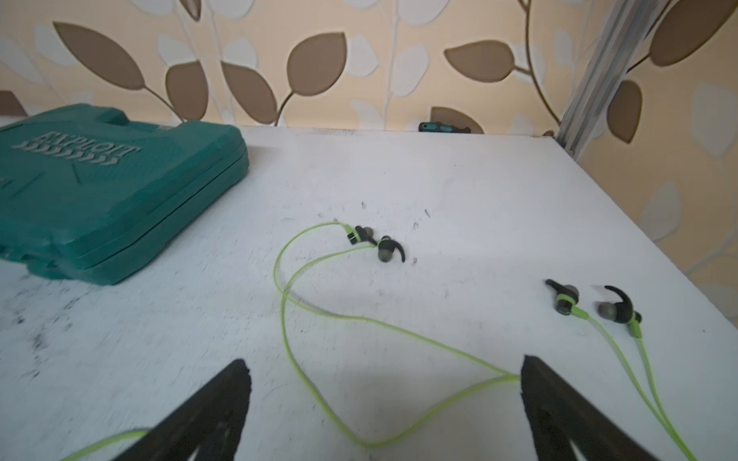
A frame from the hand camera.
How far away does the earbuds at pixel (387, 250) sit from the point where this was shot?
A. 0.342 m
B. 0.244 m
B
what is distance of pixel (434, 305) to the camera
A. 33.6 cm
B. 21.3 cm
B
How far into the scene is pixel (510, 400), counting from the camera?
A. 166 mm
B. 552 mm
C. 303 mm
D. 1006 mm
A
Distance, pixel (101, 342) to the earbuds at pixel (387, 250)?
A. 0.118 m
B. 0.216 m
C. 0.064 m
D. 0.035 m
B
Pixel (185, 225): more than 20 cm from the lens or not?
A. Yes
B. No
A
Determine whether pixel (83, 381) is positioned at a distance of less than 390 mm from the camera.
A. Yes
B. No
A
